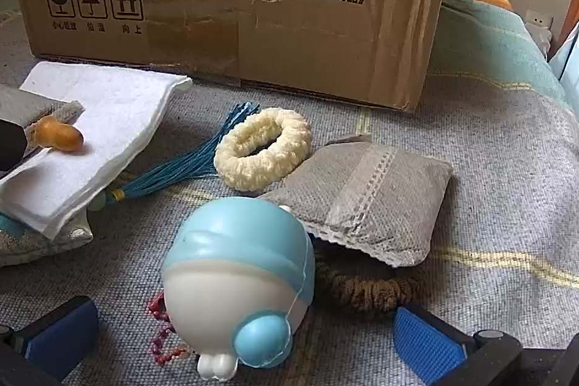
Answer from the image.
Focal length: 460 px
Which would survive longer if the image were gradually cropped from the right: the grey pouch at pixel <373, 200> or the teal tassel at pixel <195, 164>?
the teal tassel
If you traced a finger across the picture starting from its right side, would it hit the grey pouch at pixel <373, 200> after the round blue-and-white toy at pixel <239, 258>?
no
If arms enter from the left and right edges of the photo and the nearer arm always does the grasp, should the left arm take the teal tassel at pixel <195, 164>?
yes
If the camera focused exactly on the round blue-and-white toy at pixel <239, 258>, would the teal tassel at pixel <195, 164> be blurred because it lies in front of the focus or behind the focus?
behind the focus
